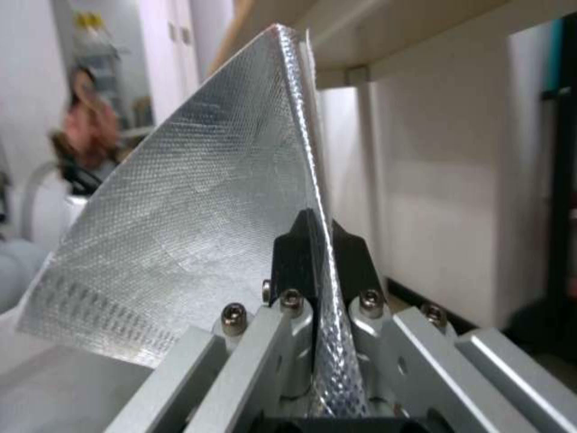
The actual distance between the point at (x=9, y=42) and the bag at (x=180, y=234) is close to 3.41 meters.
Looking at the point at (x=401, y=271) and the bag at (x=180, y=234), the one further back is the point at (x=401, y=271).
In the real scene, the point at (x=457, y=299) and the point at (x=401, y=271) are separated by 0.25 meters, point to point.
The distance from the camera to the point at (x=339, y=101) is 1.36 meters.
